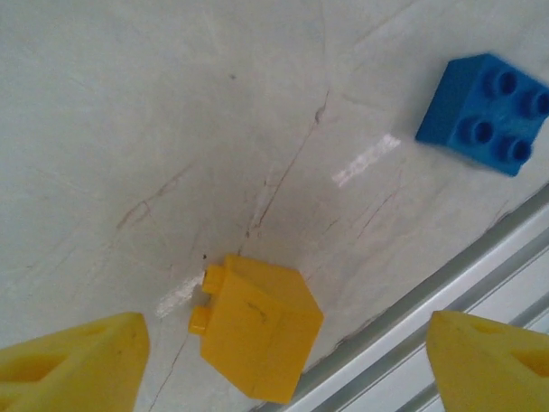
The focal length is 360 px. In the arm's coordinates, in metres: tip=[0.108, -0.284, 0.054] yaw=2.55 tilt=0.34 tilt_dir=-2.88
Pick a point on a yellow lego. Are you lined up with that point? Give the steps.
Yellow lego: pixel (257, 325)
Spot straight below the gripper: (278, 310)
Offset right in the picture ≈ -0.006 m
Offset up in the picture ≈ -0.006 m
Picture right, in the arm's axes = (cos(yaw), sin(yaw)) = (cos(2.55), sin(2.55)) = (-0.830, 0.558)
Picture up, in the arm's axes = (-sin(yaw), cos(yaw)) = (-0.558, -0.830)
Move = offset right · picture right + offset up · picture up = -0.006 · (-0.830, 0.558) + (-0.006) · (-0.558, -0.830) = (0.008, 0.002) m
Target = tip + move = (0.108, -0.284) + (0.008, 0.002) = (0.116, -0.282) m
Distance to move = √(0.008² + 0.002²) = 0.008 m
Lined up (within 0.02 m)? 0.008 < 0.02, so yes
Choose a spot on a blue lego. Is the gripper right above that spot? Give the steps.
Blue lego: pixel (488, 114)
Spot straight below the gripper: (278, 310)
Offset right in the picture ≈ 0.071 m
Offset up in the picture ≈ 0.055 m
Picture right, in the arm's axes = (cos(yaw), sin(yaw)) = (cos(2.55), sin(2.55)) = (-0.830, 0.558)
Picture up, in the arm's axes = (-sin(yaw), cos(yaw)) = (-0.558, -0.830)
Move = offset right · picture right + offset up · picture up = 0.071 · (-0.830, 0.558) + 0.055 · (-0.558, -0.830) = (-0.090, -0.006) m
Target = tip + move = (0.108, -0.284) + (-0.090, -0.006) = (0.018, -0.290) m
Distance to move = √((-0.090)² + (-0.006)²) = 0.090 m
Lined up (within 0.02 m)? 0.090 ≥ 0.02, so no
